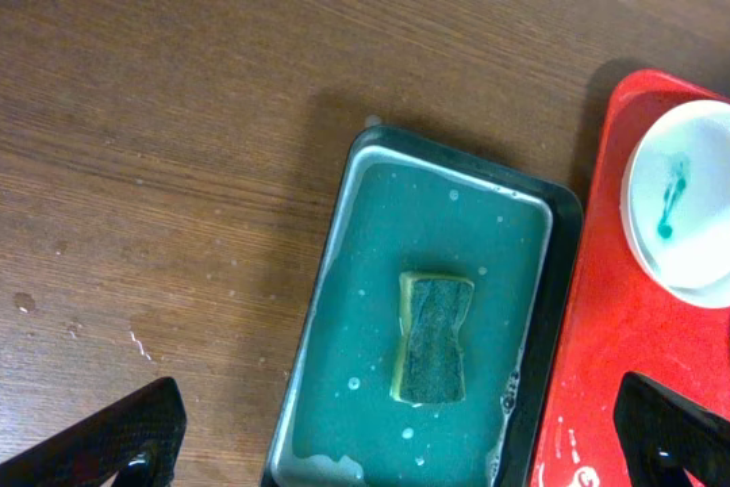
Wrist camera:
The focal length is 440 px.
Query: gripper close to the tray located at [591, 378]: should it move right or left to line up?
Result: right
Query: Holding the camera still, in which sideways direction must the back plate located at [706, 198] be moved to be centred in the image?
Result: left
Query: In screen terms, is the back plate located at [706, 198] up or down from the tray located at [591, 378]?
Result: up
